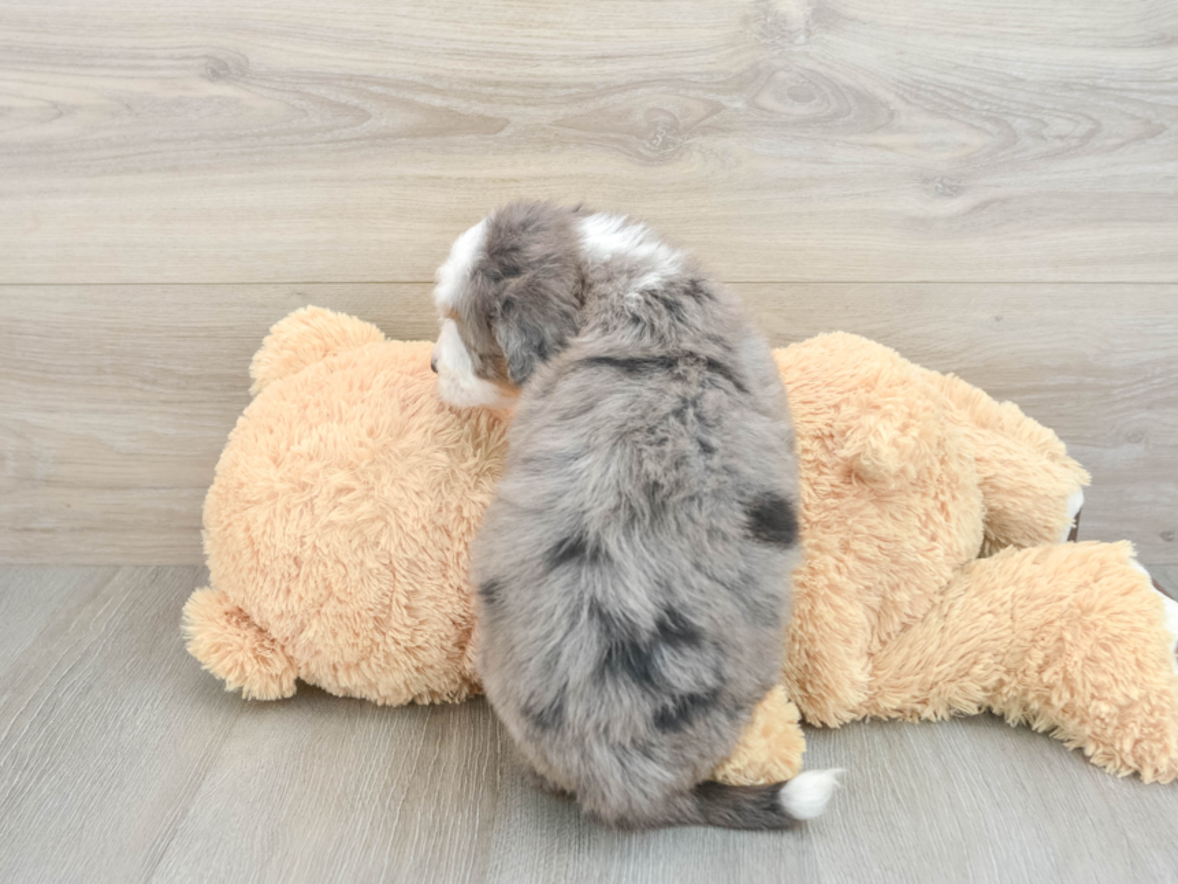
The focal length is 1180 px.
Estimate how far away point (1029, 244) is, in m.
0.717
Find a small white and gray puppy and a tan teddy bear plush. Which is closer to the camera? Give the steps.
Small white and gray puppy: pixel (625, 515), depth ≈ 51.5 cm
Tan teddy bear plush: pixel (866, 579), depth ≈ 61.9 cm
Compare the depths: 51.5 < 61.9
Closer to the camera: small white and gray puppy
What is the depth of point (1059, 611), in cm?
61.0
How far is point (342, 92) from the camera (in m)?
0.686
